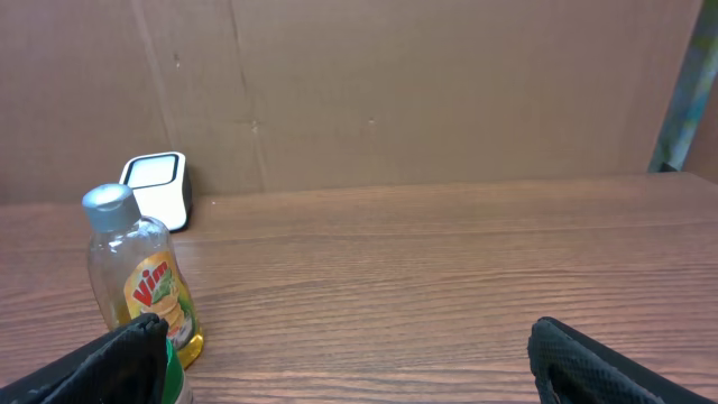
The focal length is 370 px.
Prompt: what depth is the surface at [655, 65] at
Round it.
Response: Depth: 54cm.

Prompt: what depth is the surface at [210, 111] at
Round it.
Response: Depth: 59cm.

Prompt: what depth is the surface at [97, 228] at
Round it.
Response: Depth: 25cm.

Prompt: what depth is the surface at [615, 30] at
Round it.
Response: Depth: 52cm.

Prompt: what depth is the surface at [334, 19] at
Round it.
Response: Depth: 52cm.

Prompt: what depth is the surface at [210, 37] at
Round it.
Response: Depth: 54cm.

